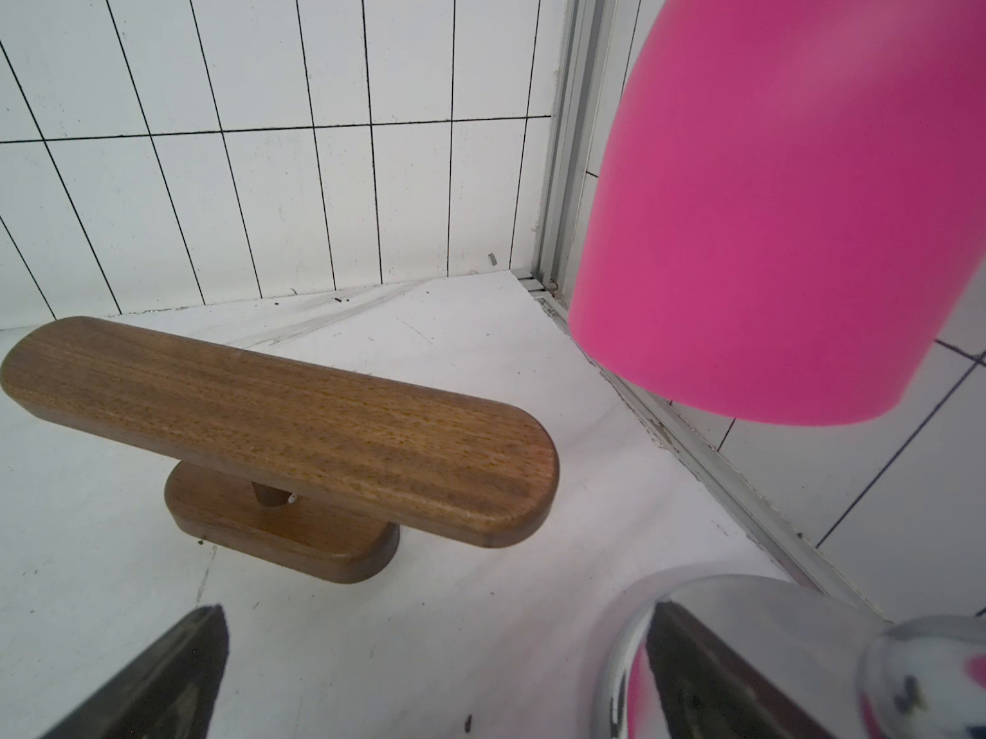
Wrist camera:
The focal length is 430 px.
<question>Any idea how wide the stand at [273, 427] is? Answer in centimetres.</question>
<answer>Approximately 9.3 cm</answer>
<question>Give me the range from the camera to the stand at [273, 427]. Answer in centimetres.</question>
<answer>Approximately 17.0 cm</answer>
